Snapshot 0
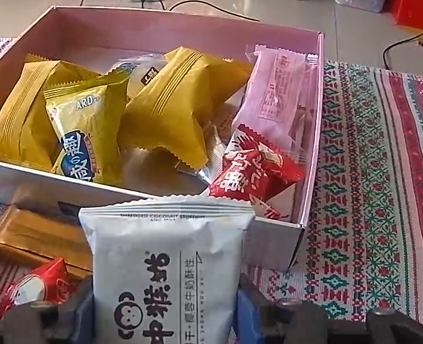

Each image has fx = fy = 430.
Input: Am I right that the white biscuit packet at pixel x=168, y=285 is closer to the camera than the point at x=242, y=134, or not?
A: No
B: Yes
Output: B
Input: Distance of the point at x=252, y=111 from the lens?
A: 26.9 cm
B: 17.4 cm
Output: A
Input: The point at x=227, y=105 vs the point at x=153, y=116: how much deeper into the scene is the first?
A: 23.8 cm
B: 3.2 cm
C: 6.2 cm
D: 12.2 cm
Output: C
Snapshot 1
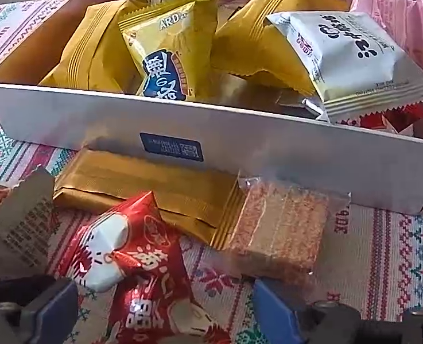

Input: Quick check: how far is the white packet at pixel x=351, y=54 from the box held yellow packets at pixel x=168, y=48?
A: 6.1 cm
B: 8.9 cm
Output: B
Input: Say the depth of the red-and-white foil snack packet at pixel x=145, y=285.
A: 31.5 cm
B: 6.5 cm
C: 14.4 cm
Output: C
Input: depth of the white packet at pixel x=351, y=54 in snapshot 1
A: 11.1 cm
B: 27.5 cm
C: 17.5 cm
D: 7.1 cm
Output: C
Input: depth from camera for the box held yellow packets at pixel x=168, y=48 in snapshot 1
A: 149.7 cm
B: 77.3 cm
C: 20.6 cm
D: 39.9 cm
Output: C
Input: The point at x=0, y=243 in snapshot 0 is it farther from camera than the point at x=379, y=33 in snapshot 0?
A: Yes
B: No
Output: B
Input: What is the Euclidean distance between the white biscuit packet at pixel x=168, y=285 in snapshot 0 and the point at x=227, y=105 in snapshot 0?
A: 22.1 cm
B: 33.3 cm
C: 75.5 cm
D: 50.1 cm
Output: A
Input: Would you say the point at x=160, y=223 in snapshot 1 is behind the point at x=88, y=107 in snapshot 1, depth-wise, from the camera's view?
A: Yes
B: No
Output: B
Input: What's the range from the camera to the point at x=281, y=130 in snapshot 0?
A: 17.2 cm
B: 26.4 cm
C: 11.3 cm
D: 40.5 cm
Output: B
